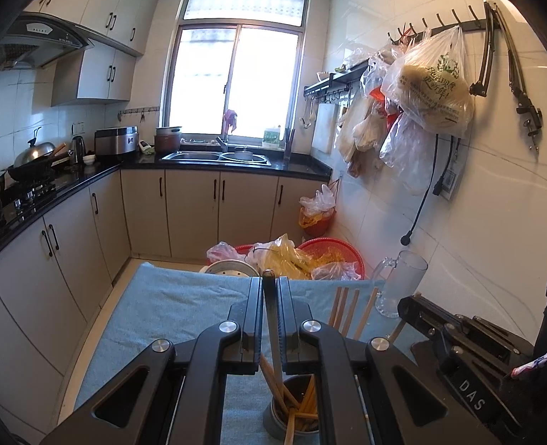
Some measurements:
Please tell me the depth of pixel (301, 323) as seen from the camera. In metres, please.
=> Looks like 0.082 m.
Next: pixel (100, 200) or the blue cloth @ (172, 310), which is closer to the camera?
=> The blue cloth @ (172, 310) is closer to the camera.
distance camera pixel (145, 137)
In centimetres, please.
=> 158.6 cm from the camera.
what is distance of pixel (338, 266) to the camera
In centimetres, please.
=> 87.6 cm, roughly.
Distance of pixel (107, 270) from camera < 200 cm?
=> Yes.
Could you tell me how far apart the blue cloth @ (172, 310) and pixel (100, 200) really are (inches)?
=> I'd say 42.5 in.
